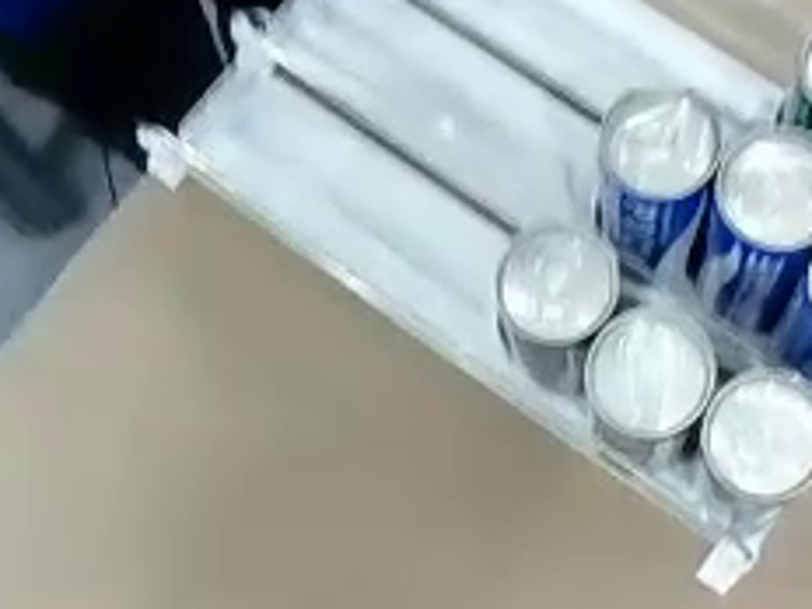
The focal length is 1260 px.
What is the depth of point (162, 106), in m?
0.965
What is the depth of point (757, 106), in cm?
65.3
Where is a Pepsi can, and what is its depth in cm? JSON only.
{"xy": [782, 183], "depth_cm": 49.9}
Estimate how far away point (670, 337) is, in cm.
50.3
